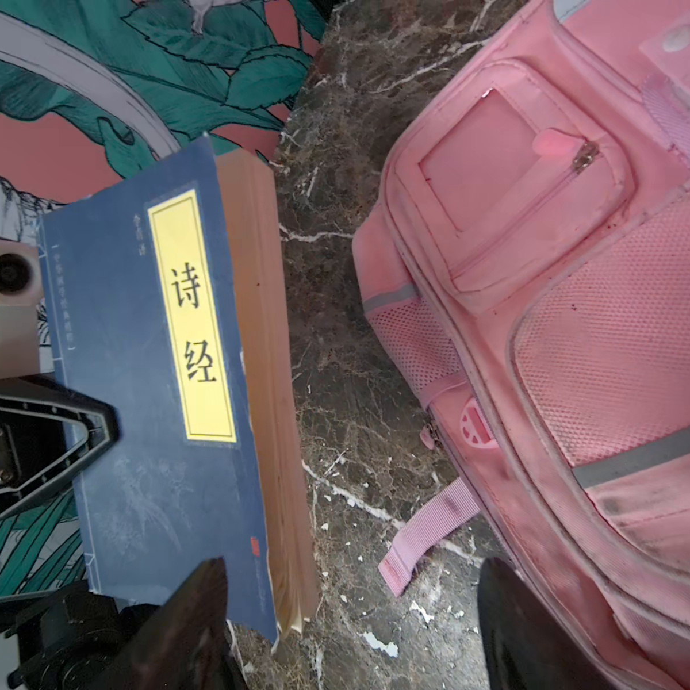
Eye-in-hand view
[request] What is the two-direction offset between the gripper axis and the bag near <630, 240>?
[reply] right by 14.4 centimeters and up by 4.9 centimeters
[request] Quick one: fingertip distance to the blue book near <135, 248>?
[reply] 15.0 centimeters
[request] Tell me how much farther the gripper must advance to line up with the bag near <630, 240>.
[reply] 13.5 centimeters
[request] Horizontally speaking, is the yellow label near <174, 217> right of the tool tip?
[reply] nope
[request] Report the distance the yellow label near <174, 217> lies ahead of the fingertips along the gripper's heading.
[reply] 10.1 centimeters
